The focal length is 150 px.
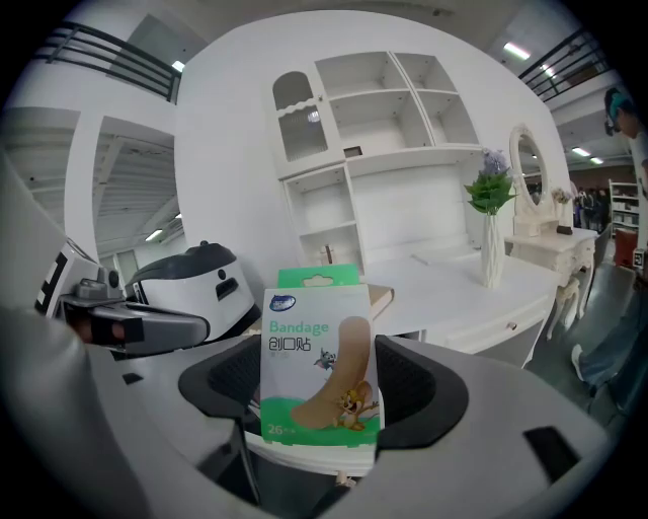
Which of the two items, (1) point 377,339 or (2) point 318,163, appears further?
(2) point 318,163

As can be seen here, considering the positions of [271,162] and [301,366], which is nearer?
[301,366]

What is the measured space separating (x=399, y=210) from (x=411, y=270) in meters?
0.370

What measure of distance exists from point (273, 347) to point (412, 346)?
0.075 m

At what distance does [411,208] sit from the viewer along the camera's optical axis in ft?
2.548

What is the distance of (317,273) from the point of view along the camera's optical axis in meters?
0.107

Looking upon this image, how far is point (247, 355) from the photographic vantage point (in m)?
0.068

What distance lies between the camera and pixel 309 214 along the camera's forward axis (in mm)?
866

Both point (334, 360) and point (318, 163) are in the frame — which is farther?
point (318, 163)

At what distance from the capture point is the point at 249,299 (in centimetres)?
83.6

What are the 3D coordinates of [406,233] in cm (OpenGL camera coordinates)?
(47.5, 15.3, -81.3)

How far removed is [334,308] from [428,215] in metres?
0.950

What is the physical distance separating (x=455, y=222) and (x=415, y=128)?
22.69 inches

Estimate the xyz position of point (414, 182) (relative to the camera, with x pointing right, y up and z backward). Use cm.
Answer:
(51.4, 43.7, -74.0)

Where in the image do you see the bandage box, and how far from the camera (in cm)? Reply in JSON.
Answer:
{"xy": [319, 369], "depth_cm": 7.6}

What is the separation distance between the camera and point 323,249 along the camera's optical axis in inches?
27.06

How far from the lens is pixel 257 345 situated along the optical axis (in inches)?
3.08

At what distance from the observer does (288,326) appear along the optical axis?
0.083m
